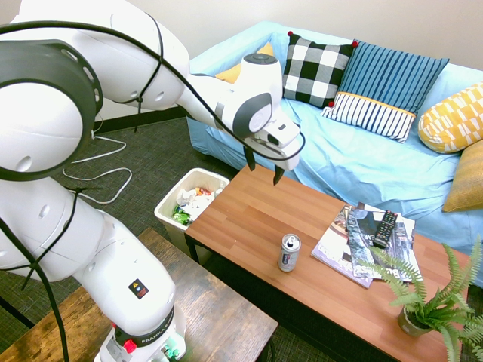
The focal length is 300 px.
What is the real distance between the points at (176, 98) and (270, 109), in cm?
25.2
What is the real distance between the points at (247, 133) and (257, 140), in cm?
16.6
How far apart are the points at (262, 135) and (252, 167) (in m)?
0.191
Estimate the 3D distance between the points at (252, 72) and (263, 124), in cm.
10.1
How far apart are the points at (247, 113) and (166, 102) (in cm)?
20.1
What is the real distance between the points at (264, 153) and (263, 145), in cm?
2.4
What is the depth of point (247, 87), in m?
0.562
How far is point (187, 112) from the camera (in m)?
0.623
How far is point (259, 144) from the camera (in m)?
0.744
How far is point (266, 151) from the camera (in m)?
0.744
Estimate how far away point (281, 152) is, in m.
0.703
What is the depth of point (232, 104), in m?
0.555
